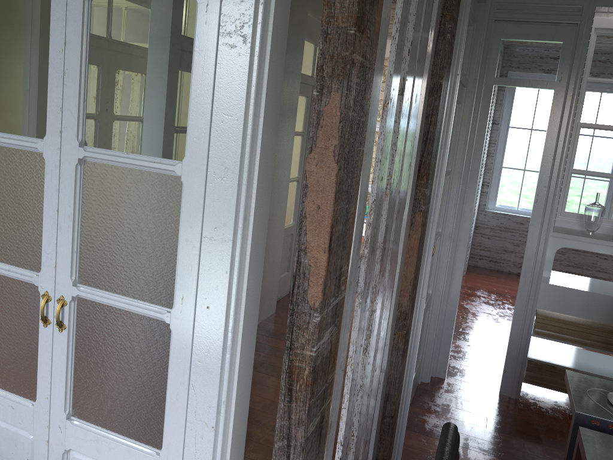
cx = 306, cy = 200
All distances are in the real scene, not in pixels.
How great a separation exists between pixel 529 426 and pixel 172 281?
113 inches

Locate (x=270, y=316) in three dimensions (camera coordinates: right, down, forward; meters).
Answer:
(-0.32, 1.03, 4.72)

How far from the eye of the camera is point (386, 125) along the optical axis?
1521 millimetres

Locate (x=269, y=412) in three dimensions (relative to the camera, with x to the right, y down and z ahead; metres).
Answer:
(-0.23, 1.28, 3.20)

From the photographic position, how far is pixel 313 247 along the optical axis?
1041 millimetres

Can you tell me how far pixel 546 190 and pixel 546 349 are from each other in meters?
1.21

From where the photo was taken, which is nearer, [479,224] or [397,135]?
[397,135]

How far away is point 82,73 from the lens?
5.10 feet

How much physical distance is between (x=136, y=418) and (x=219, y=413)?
0.31 meters

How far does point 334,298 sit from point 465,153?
8.80 feet

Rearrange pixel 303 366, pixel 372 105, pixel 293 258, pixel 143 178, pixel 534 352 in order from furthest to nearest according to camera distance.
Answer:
pixel 293 258 > pixel 534 352 > pixel 143 178 > pixel 372 105 > pixel 303 366

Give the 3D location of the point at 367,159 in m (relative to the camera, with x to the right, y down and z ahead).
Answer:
(0.16, -0.11, 1.38)

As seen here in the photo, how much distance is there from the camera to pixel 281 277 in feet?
16.8

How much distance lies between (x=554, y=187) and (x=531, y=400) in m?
1.51

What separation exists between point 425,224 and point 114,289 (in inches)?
52.9

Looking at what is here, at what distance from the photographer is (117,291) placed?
1602mm

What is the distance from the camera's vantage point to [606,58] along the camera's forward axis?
11.9 feet

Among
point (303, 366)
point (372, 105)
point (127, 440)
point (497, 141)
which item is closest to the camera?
point (303, 366)

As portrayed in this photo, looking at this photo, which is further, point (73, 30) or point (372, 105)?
point (73, 30)

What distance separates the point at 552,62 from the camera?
3.47 metres

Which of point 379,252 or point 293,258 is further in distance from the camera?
point 293,258

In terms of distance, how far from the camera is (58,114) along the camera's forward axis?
1.59 m

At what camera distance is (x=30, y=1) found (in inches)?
63.2
